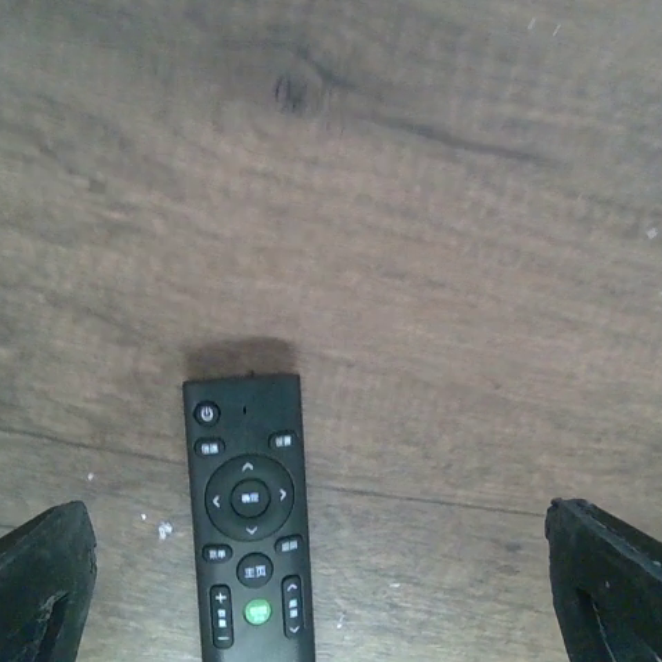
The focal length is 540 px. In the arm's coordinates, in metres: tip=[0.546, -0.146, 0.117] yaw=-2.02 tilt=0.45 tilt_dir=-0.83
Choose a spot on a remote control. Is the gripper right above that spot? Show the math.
Remote control: at (243, 420)
Spot straight below the gripper: (272, 435)
Offset right in the image: about -0.009 m
Offset up in the image: about 0.006 m
Image right, in the arm's axes = (cos(yaw), sin(yaw)) = (cos(-2.02), sin(-2.02)) = (-0.434, -0.901)
Image up, in the arm's axes = (-sin(yaw), cos(yaw)) = (0.901, -0.434)
Move = offset right * image right + offset up * image up = -0.009 * (-0.434, -0.901) + 0.006 * (0.901, -0.434) = (0.009, 0.006) m
New position = tip + move = (0.546, -0.146) + (0.009, 0.006) = (0.555, -0.140) m
Length of the move = sqrt(0.009^2 + 0.006^2) = 0.011 m
Lined up (within 0.02 m)? 0.011 < 0.02, so yes
